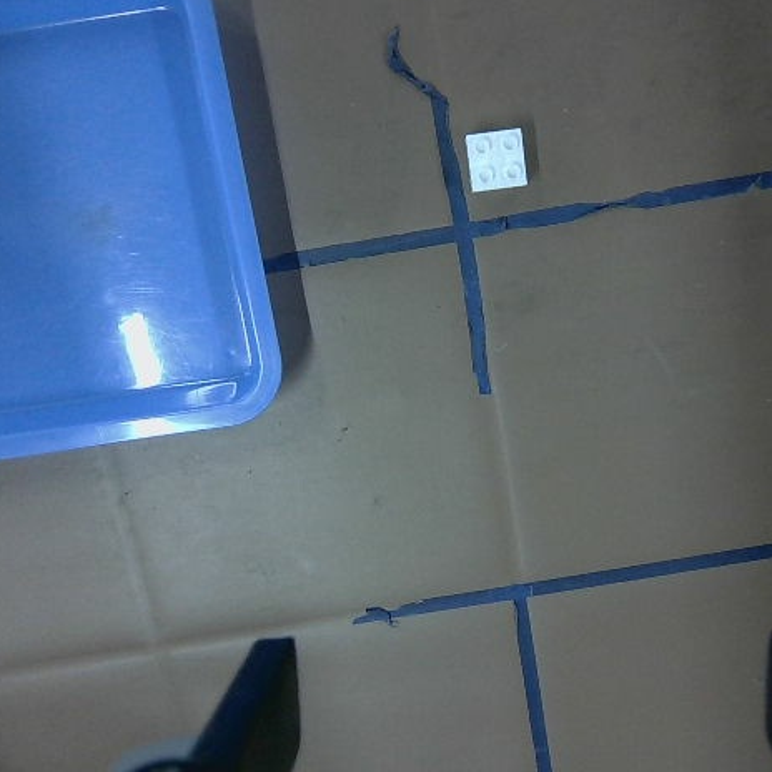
Question: How far do I shift left or right to line up with the blue tray located at column 103, row 306? Reply in plain English.
Answer: Best guess: 23.7 cm left.

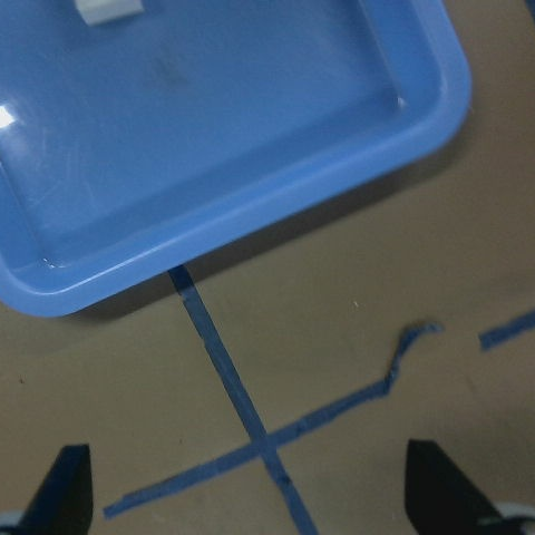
Question: How far do I shift left or right to line up with the blue tray located at column 101, row 155? Reply in plain English.
Answer: Best guess: 7.2 cm left.

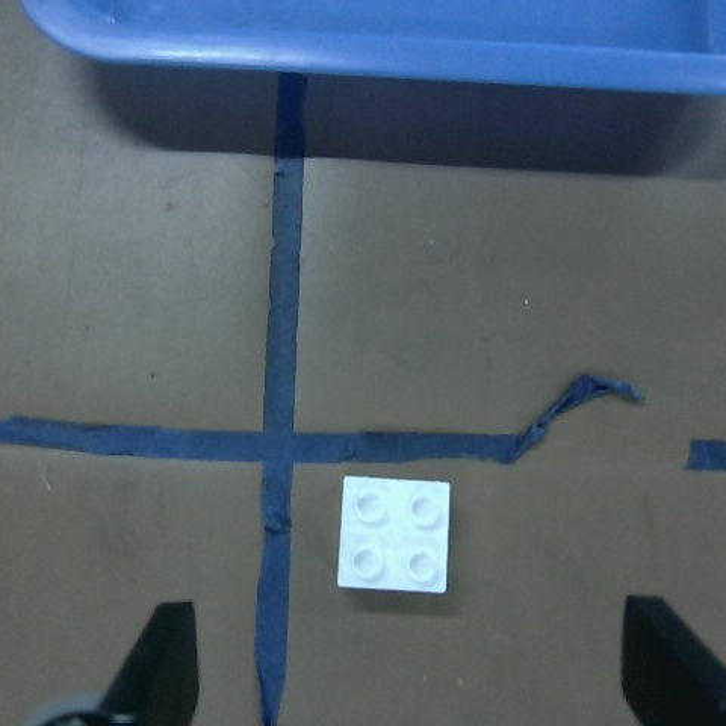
Question: How far do I shift left or right to line up with the blue tray located at column 651, row 34? Reply in plain English.
Answer: Best guess: 9.6 cm right.

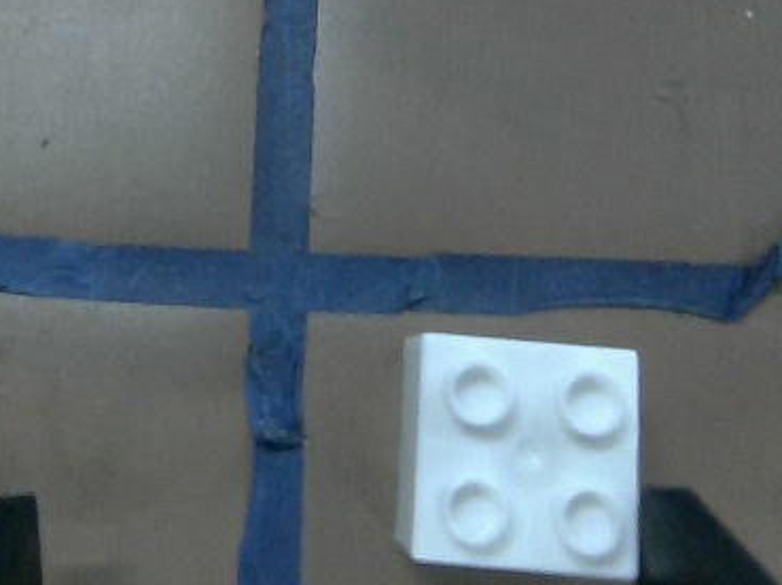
Question: How far do I shift left or right to line up with the block located at column 518, row 473? Reply in plain English.
Answer: Best guess: 2.5 cm right.

